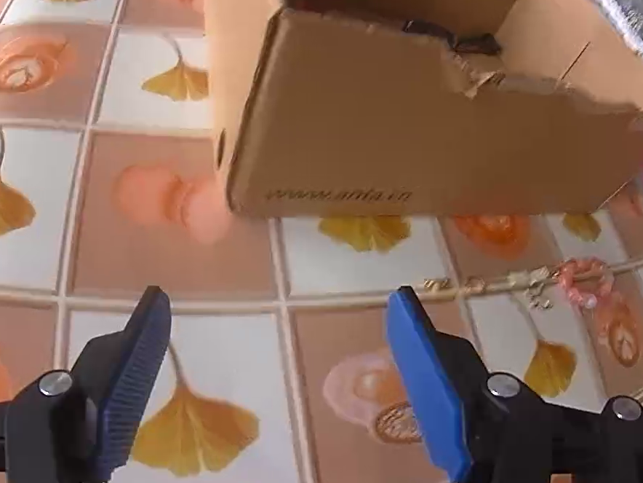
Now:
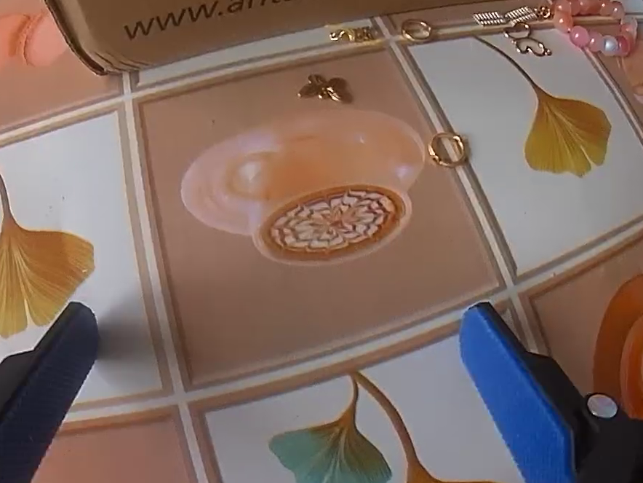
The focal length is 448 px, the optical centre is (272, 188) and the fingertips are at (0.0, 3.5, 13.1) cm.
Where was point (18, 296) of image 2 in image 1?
[193, 447]
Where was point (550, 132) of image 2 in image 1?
[540, 366]
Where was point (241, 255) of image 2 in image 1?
[360, 437]
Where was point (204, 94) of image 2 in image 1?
[339, 317]
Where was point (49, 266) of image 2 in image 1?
[221, 427]
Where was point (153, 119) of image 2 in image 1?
[303, 327]
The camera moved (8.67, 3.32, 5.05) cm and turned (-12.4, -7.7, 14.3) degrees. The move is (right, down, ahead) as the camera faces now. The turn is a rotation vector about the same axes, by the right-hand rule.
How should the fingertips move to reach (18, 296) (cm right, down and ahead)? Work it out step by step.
Match in image 1: (193, 447)
Lens distortion: too large to triangulate
Estimated depth ≈ 11.4 cm
Right of the camera ≈ -7.5 cm
Down from the camera ≈ 3.2 cm
Offset = (right, down, depth) - fingertips = (-7.5, 3.2, 11.4) - (0.0, 3.5, 13.1) = (-7.5, -0.3, -1.7) cm
Would the fingertips close on that exact spot? no
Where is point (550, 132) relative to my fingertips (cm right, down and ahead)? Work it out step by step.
Match in image 1: (540, 366)
Lens distortion: too large to triangulate
Estimated depth ≈ 13.7 cm
Right of the camera ≈ 9.9 cm
Down from the camera ≈ -2.0 cm
Offset = (right, down, depth) - fingertips = (9.9, -2.0, 13.7) - (0.0, 3.5, 13.1) = (9.9, -5.5, 0.6) cm
Would the fingertips close on that exact spot? no
